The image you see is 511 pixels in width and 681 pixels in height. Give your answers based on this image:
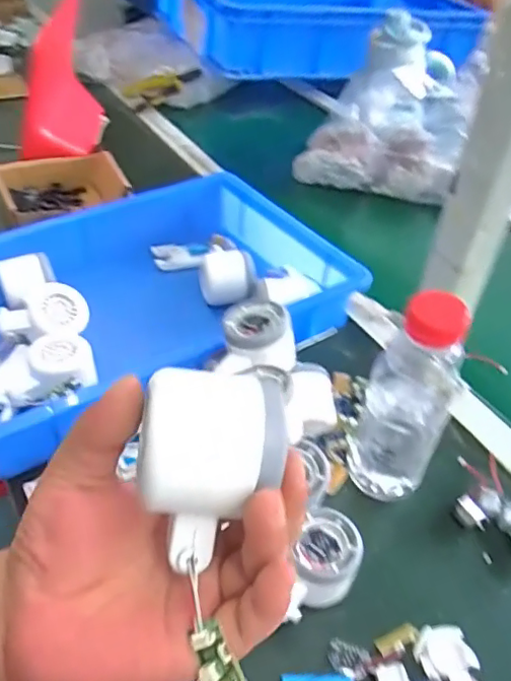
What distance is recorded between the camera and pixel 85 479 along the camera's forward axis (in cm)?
23.8

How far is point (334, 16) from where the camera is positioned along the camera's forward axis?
1075mm

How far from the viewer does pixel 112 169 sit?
870mm

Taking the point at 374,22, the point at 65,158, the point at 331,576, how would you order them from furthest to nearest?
the point at 374,22
the point at 65,158
the point at 331,576

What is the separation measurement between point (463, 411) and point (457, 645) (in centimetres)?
22.9

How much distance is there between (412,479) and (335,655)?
6.40 inches

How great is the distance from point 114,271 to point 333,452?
0.376 metres

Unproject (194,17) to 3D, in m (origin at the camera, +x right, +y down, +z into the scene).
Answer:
(-0.117, -0.604, 1.147)

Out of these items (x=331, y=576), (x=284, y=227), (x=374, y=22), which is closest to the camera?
(x=331, y=576)

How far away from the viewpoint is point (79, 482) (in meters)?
0.237

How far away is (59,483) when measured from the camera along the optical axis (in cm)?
23.7

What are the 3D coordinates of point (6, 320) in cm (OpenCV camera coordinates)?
(-24.4, -1.9, 56.3)

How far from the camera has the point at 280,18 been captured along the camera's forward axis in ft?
3.492

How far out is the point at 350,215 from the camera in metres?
0.979

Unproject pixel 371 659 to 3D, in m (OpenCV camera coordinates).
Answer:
(0.084, 0.229, 0.396)

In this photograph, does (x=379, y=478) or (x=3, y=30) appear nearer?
(x=379, y=478)

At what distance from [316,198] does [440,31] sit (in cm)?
55.0

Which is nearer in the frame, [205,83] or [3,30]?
[205,83]

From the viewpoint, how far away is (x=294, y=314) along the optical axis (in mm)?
588

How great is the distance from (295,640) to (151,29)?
4.289ft

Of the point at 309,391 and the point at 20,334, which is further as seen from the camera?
the point at 20,334

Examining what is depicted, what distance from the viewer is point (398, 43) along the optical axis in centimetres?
91.9

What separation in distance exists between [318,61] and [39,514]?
3.650 ft
